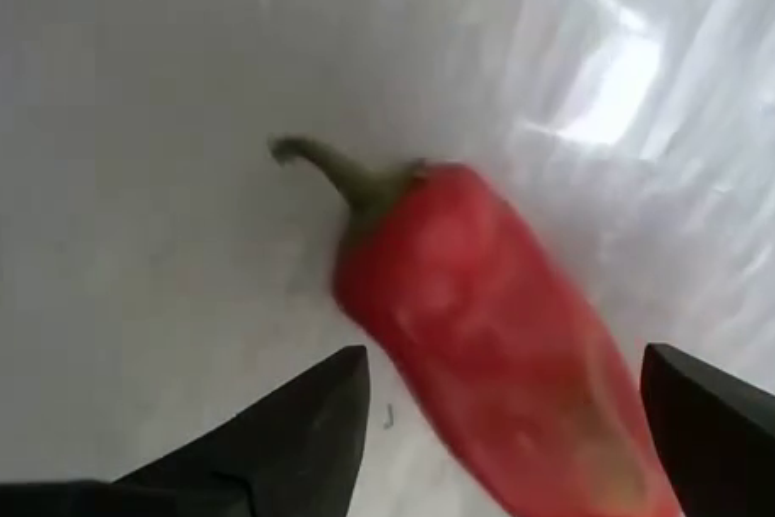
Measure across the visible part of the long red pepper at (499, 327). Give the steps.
Real size ~ 4.3 cm
Opposite edges: (412, 394), (567, 276)
Apparent size = sqrt((567 - 412)**2 + (394 - 276)**2) = 195 px
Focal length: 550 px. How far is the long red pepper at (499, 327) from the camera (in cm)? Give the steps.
Depth = focal length * real size / apparent size = 550 * 4.3 / 195 = 12.1 cm
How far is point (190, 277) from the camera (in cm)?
13.7
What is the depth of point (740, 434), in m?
0.07
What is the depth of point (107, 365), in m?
0.14
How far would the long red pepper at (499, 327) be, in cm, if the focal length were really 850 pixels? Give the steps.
Depth = focal length * real size / apparent size = 850 * 4.3 / 195 = 18.7 cm
